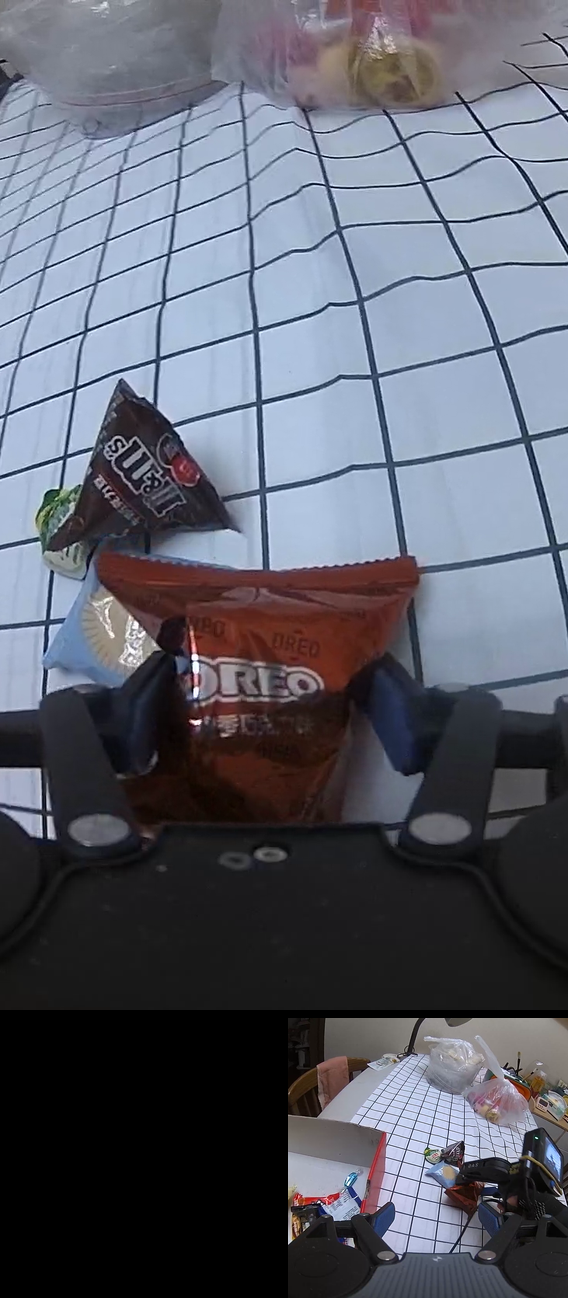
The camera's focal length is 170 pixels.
Which is the far one, the pink cloth seen at column 332, row 1077 or the red-and-white cardboard box seen at column 324, row 1135? Return JSON. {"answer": "pink cloth"}
Estimate the camera's range to pixel column 354, row 1084. (in millimetres) A rough figure will do. Return JSON. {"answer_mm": 546}
Determine the distance from pixel column 394, row 1141 to the pink cloth seen at column 332, row 1077. (in millimetres) A rough figure will do. Return JSON. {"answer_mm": 509}
What is the depth value of the blue foil candy seen at column 351, row 1178 in millimetres? A rough figure will do. Return JSON. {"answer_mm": 306}
Tell me how far into the scene pixel column 391, row 1128 sits, measured from the camera. (in millimetres) A rough figure will do. Return JSON. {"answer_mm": 437}
Tell which is farther away: pixel column 505, row 1070 or pixel column 452, row 1162. Return JSON. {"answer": "pixel column 505, row 1070"}
Can you tell me which is farther away, pixel column 394, row 1141 or pixel column 393, row 1070? Return JSON. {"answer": "pixel column 393, row 1070"}
What's the camera's distance to pixel column 484, row 1162 in millimetres? A rough figure will do. Return JSON. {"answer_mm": 238}
